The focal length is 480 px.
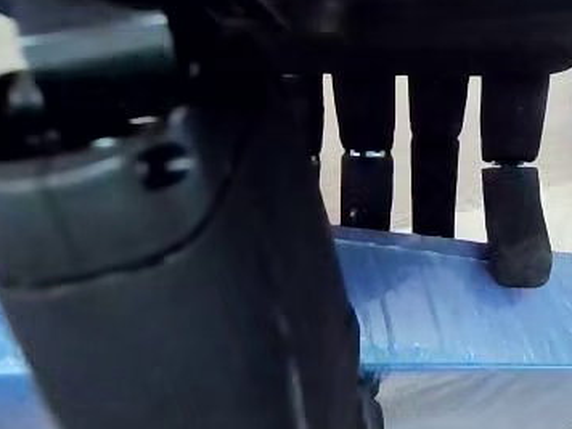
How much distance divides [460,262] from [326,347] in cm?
6.4

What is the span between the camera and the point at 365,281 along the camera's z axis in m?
0.108

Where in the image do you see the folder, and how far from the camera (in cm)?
(500, 315), 11.3 cm

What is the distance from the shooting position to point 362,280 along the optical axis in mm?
108

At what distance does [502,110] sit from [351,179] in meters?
0.053

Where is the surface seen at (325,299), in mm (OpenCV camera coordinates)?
(6, 12, 70)

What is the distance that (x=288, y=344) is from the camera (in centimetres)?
6.2

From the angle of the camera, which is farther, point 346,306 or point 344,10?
point 346,306

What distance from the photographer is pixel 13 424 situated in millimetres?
96

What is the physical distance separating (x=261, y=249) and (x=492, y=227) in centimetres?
8.7

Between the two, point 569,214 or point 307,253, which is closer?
point 307,253

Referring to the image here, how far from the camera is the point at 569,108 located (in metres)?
0.357

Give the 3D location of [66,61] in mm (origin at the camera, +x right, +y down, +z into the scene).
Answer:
(-22, -16, 54)

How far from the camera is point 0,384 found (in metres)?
0.087

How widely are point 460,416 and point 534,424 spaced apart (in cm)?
3.6

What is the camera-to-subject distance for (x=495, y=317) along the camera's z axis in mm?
113

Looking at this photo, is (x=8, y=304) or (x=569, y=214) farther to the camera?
(x=569, y=214)

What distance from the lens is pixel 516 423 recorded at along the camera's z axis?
0.456 ft
